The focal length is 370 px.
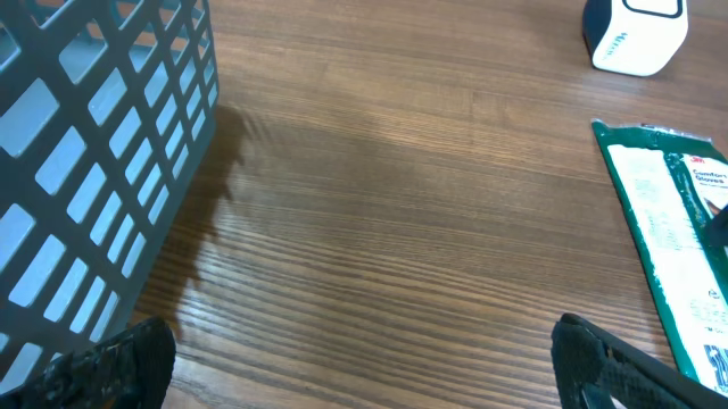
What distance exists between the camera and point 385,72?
0.41 m

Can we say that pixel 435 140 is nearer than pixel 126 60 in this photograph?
No

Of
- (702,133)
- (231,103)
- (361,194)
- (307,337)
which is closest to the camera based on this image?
(307,337)

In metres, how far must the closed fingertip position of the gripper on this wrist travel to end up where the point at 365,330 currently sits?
0.17

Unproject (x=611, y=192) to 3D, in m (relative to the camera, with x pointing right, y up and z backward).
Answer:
(0.234, 0.012, -0.349)

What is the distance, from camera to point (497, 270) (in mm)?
292

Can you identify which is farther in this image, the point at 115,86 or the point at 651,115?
the point at 651,115

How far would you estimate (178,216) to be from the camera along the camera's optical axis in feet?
0.94

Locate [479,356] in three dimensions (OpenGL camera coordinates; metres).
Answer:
(0.079, -0.105, -0.255)

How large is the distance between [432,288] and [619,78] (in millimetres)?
384

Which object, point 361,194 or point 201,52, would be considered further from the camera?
point 361,194

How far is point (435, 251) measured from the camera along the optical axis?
295mm

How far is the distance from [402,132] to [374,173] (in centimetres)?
6.0

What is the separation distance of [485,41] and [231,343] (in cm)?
44.4

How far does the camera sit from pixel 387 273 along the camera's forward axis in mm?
281

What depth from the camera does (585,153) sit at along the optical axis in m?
0.37

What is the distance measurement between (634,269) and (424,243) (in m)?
0.18

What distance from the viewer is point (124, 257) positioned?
0.21 metres

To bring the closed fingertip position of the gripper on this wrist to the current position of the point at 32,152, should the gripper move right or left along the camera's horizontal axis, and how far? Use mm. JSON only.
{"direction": "left", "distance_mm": 115}

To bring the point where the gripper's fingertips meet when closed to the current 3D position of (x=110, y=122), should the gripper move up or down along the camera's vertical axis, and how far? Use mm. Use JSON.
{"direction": "up", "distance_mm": 71}

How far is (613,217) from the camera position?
0.33 m

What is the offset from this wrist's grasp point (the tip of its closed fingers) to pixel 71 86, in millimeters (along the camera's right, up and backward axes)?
(-110, 78, -42)

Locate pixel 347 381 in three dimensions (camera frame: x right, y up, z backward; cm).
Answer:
(-1.2, -11.4, -23.8)

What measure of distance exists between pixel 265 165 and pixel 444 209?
0.526ft

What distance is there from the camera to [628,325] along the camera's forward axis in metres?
0.28

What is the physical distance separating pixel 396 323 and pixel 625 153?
0.31 meters

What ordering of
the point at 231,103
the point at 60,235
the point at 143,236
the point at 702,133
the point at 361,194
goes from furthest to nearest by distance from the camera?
the point at 702,133 → the point at 231,103 → the point at 361,194 → the point at 143,236 → the point at 60,235
